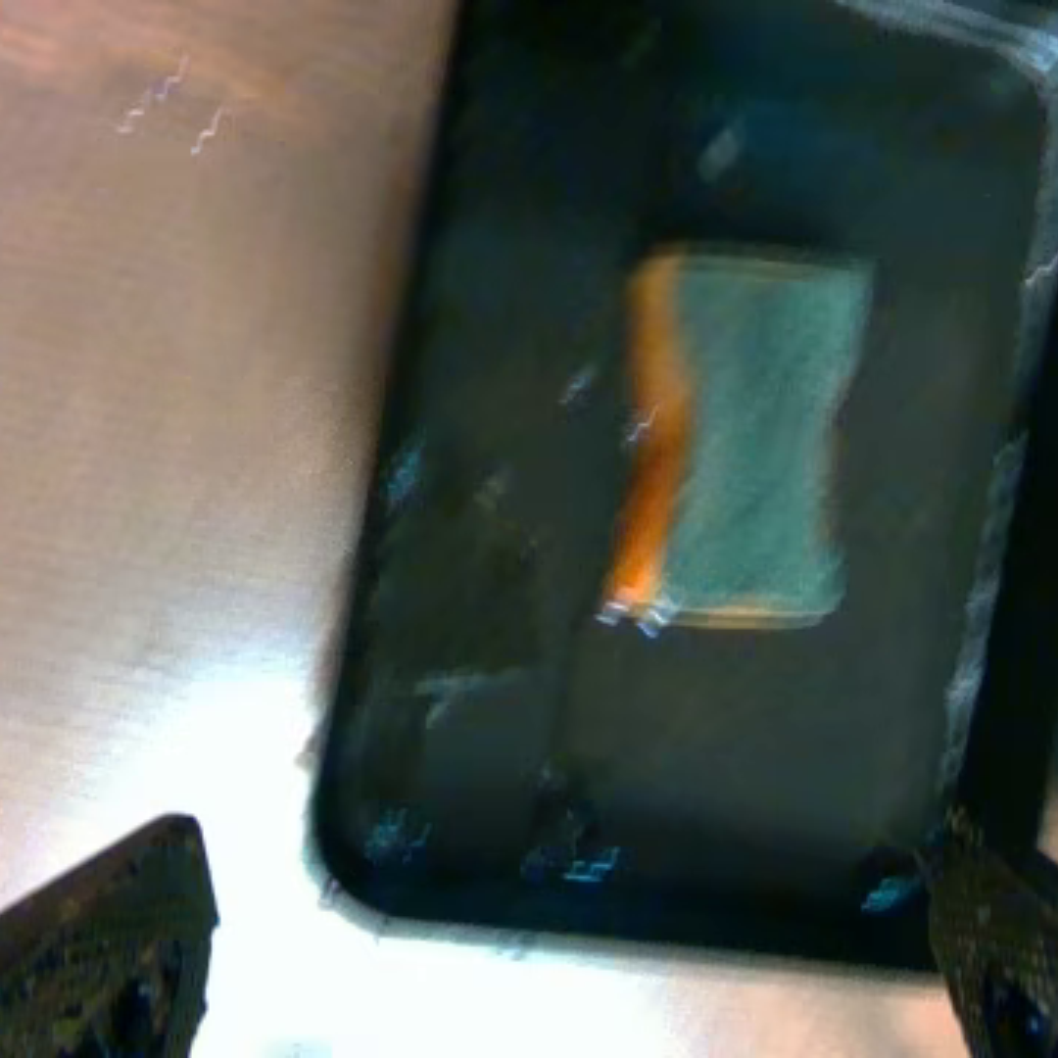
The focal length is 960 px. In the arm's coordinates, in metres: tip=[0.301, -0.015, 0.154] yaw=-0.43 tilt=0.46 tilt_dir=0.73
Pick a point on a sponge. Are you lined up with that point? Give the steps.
Sponge: at (747, 312)
Where the gripper would land: (452, 637)
Offset right in the picture ≈ 0.070 m
Offset up in the picture ≈ 0.083 m
Picture right, in the arm's axes = (cos(yaw), sin(yaw)) = (cos(-0.43), sin(-0.43)) = (0.909, -0.417)
Picture up, in the arm's axes = (-sin(yaw), cos(yaw)) = (0.417, 0.909)
Move = offset right * picture right + offset up * picture up = 0.070 * (0.909, -0.417) + 0.083 * (0.417, 0.909) = (0.098, 0.046) m
Target = tip + move = (0.301, -0.015) + (0.098, 0.046) = (0.399, 0.031) m
Length of the move = sqrt(0.098^2 + 0.046^2) = 0.108 m
Lined up (within 0.02 m)? 0.108 >= 0.02, so no
